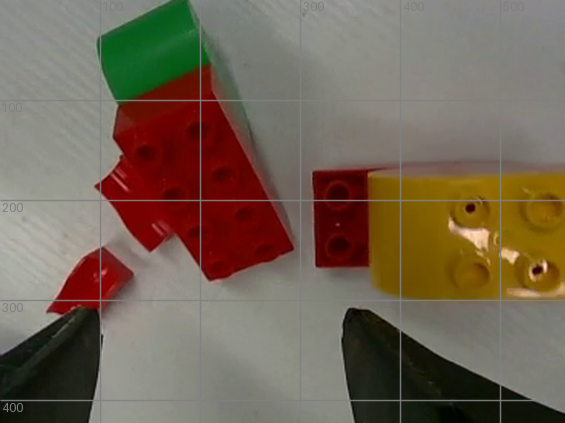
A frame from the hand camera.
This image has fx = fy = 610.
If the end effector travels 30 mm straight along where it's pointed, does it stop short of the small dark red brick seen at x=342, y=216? Yes
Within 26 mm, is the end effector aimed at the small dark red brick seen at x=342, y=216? No
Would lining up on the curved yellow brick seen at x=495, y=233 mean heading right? Yes
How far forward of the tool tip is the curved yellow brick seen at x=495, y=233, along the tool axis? Close to 14 mm.
